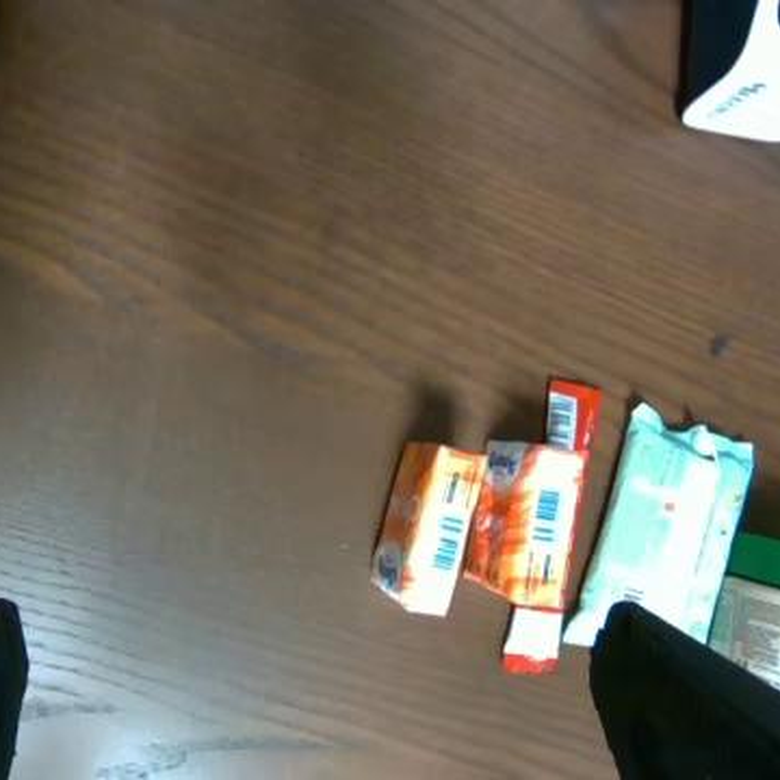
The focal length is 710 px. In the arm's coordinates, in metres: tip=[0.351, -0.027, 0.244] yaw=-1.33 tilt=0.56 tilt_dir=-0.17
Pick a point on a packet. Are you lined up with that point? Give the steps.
Packet: pixel (421, 542)
Where the gripper would land: (173, 486)
Offset right in the picture: about 0.105 m
Offset up in the picture: about -0.022 m
Picture right, in the arm's axes = (cos(yaw), sin(yaw)) = (cos(-1.33), sin(-1.33)) = (0.238, -0.971)
Picture up, in the arm's axes = (-sin(yaw), cos(yaw)) = (0.971, 0.238)
Move = offset right * picture right + offset up * picture up = 0.105 * (0.238, -0.971) + (-0.022) * (0.971, 0.238) = (0.004, -0.107) m
New position = tip + move = (0.351, -0.027) + (0.004, -0.107) = (0.355, -0.134) m
Length of the move = sqrt(0.004^2 + (-0.107)^2) = 0.107 m
Lined up (within 0.02 m)? 0.107 >= 0.02, so no
